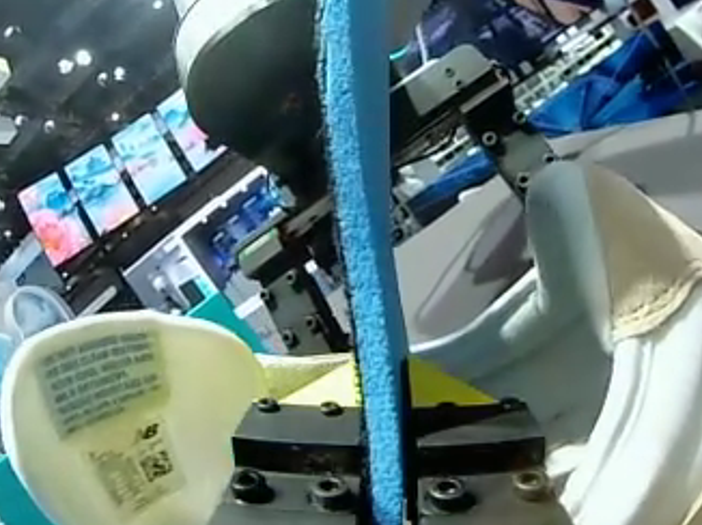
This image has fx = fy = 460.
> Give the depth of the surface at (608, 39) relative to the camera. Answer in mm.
Approximately 2032 mm.
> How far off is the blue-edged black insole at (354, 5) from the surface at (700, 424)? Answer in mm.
Approximately 103 mm.
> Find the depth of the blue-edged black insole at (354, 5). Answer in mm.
Somewhere near 68 mm.
